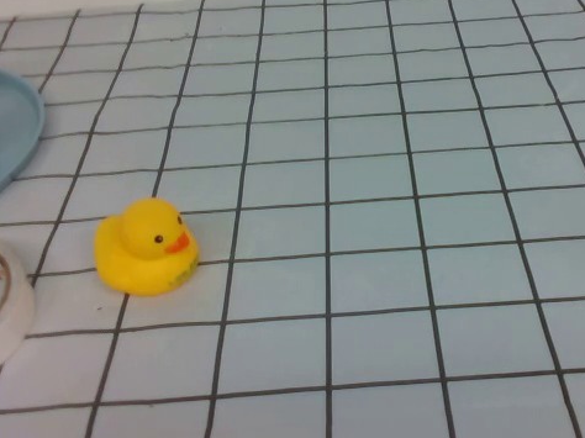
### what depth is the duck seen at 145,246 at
31.7 centimetres

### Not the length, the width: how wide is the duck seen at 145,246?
4.2 centimetres

